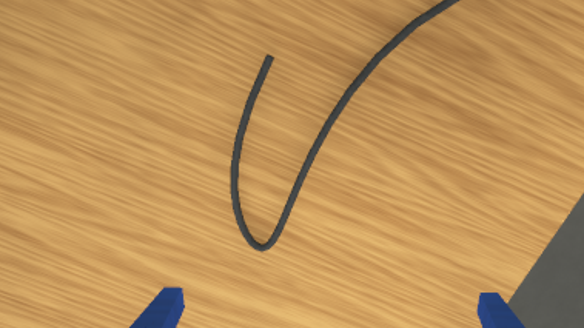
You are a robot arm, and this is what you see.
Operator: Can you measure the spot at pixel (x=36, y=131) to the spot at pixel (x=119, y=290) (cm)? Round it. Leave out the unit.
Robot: 11
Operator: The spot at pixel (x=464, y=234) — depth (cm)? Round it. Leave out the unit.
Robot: 27
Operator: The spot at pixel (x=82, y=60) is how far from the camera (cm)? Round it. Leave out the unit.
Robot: 26
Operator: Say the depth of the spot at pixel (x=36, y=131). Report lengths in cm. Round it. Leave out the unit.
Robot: 28
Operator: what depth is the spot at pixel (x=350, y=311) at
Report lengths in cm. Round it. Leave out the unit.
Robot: 30
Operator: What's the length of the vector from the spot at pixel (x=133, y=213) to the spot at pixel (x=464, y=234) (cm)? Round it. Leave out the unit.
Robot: 21
